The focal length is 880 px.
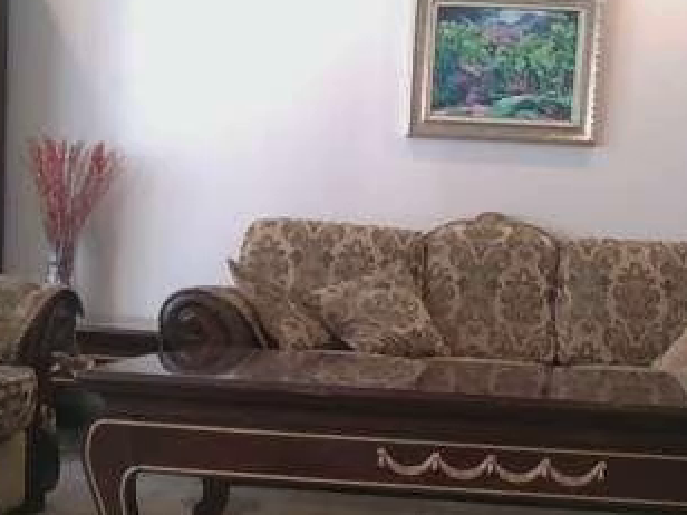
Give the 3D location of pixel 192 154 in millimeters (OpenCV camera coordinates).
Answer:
(-652, -438, 3924)

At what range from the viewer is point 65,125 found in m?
3.990

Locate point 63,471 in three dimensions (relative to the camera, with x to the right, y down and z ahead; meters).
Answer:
(-0.959, 0.736, 2.973)

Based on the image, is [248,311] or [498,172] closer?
[248,311]

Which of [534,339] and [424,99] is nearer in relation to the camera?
[534,339]

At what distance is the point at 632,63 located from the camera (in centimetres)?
372.3

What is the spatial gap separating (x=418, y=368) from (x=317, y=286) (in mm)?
1386

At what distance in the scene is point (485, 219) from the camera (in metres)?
3.635

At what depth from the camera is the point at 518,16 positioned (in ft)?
12.379

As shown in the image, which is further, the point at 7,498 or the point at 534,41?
the point at 534,41

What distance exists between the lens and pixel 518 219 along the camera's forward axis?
12.312 ft

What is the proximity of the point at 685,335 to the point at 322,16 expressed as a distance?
6.606ft

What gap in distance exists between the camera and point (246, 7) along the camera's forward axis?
3921mm

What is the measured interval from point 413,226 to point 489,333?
0.646m

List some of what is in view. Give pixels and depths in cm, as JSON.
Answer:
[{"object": "table", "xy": [485, 409], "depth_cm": 167.7}]

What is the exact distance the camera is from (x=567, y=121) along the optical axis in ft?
12.263

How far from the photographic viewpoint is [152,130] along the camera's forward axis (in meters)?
3.947

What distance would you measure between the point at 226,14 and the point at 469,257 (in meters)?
1.509
